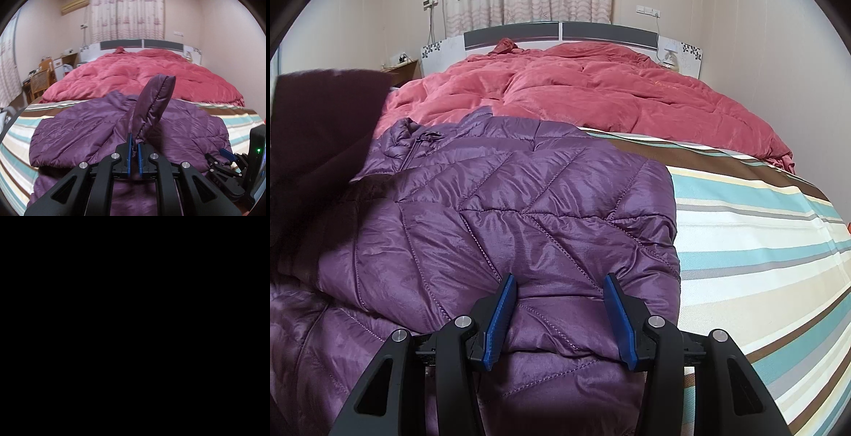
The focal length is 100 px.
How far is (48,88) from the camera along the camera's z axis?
932 millimetres

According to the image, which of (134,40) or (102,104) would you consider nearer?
(102,104)

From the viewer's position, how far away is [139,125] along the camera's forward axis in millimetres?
115

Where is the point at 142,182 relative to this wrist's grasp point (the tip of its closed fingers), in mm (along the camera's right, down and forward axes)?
(16, 76, 4)

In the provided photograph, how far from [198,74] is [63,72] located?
7.275 feet

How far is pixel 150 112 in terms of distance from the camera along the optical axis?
0.11 m

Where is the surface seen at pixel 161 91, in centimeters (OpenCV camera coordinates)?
(3.0, -2.1, 10.1)

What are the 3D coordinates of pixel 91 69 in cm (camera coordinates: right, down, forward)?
(-33.8, -35.1, 74.8)

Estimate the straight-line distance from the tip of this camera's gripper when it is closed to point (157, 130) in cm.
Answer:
11.0

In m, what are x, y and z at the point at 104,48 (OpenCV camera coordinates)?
(-0.620, -1.371, 1.869)

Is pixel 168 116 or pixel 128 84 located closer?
pixel 168 116

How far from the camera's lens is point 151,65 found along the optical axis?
0.77 meters

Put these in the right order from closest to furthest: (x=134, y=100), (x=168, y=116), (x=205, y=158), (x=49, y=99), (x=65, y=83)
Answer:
(x=205, y=158)
(x=168, y=116)
(x=134, y=100)
(x=49, y=99)
(x=65, y=83)

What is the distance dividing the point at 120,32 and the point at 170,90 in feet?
7.62

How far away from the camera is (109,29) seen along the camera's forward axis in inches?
64.25

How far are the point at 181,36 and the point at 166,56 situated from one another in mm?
963

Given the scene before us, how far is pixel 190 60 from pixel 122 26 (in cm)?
167.7

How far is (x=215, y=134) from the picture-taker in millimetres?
196

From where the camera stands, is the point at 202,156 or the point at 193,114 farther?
the point at 193,114

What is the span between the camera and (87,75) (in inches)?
28.02

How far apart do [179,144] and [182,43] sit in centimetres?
253.0

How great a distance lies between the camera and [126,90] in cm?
49.3

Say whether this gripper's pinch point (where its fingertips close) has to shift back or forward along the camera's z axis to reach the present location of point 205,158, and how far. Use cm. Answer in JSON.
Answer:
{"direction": "forward", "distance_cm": 2.2}

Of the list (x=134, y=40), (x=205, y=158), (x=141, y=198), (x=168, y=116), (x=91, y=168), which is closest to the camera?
(x=91, y=168)

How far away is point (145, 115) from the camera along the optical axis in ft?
0.36

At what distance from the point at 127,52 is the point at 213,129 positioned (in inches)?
76.79

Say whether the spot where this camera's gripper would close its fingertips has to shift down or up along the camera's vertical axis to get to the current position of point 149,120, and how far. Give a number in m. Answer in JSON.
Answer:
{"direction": "up", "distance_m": 0.025}
